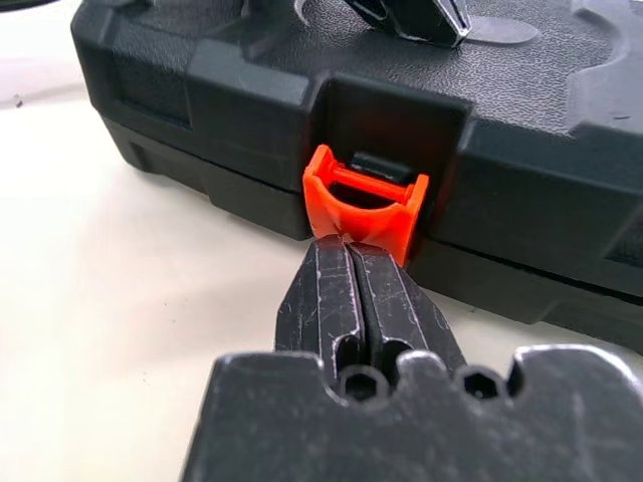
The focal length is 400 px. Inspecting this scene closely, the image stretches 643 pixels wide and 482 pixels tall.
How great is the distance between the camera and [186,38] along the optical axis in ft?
0.357

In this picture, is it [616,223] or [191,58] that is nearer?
[616,223]

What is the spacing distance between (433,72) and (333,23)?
39mm

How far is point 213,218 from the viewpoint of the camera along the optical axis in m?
0.146

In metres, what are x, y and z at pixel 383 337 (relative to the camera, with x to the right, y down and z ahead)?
(0.010, 0.015, 0.060)

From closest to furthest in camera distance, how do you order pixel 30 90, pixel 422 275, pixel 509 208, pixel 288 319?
pixel 288 319, pixel 509 208, pixel 422 275, pixel 30 90

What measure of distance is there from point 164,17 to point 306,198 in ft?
0.246

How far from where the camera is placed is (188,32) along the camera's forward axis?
0.111 m

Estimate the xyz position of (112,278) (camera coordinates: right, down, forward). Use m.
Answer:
(-0.067, 0.013, 0.130)

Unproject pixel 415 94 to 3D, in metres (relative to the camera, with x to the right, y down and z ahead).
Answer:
(0.022, -0.033, 0.089)

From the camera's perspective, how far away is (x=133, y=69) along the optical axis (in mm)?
115

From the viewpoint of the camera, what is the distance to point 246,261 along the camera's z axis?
5.26 inches

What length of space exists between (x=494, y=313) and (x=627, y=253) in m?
0.040

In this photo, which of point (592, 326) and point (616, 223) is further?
point (592, 326)

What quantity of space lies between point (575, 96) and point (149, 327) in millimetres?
127

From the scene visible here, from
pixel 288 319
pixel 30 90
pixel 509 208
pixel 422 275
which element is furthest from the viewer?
pixel 30 90

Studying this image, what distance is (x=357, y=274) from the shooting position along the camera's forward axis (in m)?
0.078

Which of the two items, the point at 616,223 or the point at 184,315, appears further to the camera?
the point at 184,315

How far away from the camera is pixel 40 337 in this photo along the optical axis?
0.116m

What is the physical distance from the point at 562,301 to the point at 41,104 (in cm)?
24.0

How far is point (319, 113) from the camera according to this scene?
9.7 cm

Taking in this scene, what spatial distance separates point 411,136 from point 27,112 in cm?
19.6

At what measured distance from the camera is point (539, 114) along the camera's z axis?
0.276ft
